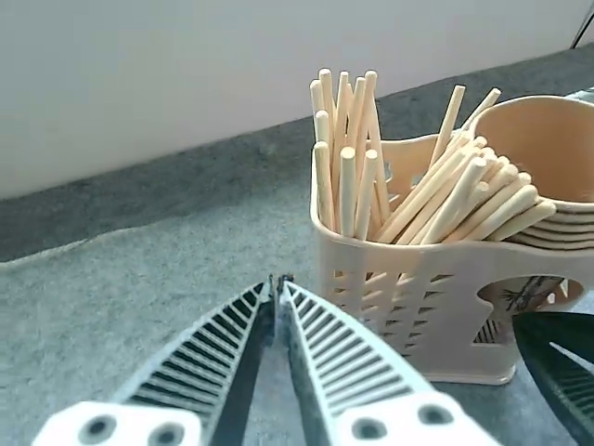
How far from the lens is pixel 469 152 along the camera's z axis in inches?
6.40

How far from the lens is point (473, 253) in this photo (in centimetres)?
17.6

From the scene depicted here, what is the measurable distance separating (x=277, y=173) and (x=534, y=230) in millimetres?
306

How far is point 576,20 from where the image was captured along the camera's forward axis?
0.565m

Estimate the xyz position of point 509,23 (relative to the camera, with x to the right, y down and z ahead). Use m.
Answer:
(0.264, -0.250, 0.522)

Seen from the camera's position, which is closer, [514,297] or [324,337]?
[324,337]

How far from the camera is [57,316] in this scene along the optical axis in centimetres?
34.4

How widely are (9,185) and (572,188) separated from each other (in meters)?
0.485

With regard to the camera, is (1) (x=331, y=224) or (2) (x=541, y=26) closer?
(1) (x=331, y=224)

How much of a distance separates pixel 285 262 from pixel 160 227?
130 millimetres

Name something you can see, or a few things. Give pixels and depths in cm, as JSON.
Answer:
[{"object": "basket", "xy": [408, 289], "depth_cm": 20.4}]

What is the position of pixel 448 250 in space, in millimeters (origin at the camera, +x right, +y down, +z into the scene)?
(63, 11, 175)

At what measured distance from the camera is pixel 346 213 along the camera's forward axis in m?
0.174

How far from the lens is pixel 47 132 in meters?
0.407

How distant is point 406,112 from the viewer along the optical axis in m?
0.505

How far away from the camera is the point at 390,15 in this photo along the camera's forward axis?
453mm

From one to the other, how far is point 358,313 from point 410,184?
78mm

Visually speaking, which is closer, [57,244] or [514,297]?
[514,297]
